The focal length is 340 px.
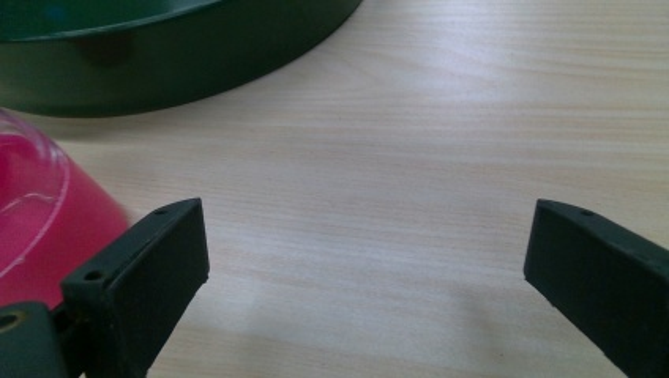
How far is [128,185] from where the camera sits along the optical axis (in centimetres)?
14.9

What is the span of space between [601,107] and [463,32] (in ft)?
0.266

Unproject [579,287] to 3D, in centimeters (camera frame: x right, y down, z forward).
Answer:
(5.3, 2.1, 7.3)

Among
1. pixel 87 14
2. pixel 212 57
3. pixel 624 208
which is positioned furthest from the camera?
pixel 87 14

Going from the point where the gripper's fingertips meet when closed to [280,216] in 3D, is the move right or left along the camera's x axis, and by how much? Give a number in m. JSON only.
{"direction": "left", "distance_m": 0.030}

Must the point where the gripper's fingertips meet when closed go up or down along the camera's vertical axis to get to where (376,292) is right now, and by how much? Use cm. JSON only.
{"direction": "down", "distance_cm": 2.7}

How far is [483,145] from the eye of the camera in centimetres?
15.0

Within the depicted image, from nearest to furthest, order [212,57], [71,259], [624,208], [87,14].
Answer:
[71,259] < [624,208] < [212,57] < [87,14]

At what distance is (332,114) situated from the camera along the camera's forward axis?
0.539 ft

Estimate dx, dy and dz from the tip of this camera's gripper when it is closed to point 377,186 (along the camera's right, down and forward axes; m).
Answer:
(0.009, -0.010, 0.029)

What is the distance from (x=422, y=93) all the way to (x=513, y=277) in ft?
0.312

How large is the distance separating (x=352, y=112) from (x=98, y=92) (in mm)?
118

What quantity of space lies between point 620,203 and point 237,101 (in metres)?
0.172

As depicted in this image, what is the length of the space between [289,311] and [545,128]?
0.135 metres

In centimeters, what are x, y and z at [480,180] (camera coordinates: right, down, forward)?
(6.0, -0.4, 14.0)

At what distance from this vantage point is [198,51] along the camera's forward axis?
153 mm

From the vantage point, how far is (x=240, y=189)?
0.473 ft

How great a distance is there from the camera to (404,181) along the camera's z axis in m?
0.142

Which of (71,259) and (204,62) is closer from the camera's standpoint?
(71,259)

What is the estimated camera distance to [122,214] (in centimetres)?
13.4

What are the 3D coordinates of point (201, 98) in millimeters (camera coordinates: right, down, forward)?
(-67, -47, 174)

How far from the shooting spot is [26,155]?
0.326 ft

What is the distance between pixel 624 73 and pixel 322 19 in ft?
0.508

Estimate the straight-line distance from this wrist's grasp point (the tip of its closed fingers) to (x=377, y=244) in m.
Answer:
0.021

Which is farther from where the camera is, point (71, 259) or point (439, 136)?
point (439, 136)

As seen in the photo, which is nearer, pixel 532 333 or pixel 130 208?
pixel 532 333

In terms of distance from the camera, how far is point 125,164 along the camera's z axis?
155 mm
